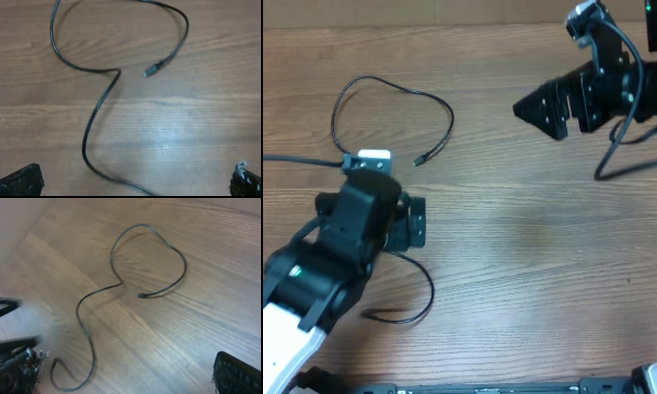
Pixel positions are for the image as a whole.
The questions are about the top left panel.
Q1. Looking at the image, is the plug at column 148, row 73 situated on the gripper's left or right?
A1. right

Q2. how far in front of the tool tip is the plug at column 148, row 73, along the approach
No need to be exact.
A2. approximately 26 cm

